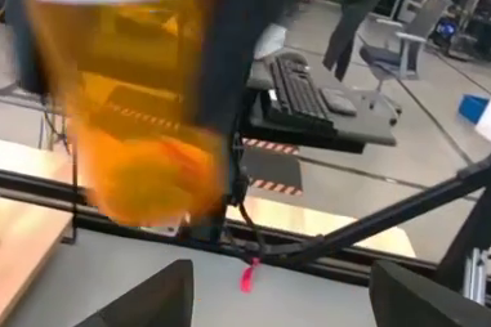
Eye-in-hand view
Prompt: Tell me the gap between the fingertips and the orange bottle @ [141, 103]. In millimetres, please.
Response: 56

